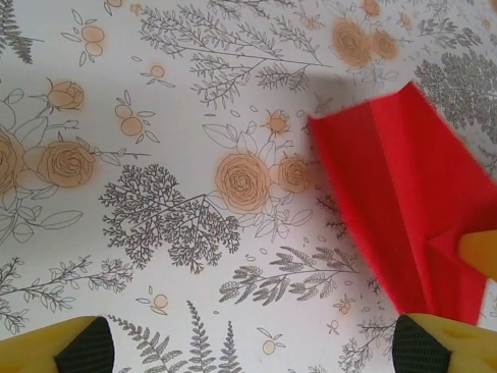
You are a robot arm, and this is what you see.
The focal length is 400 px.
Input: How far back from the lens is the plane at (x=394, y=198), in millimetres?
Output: Estimated at 237 mm.
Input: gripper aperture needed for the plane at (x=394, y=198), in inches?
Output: I'd put it at 3.5 in.
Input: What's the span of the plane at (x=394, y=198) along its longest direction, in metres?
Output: That's around 0.141 m.
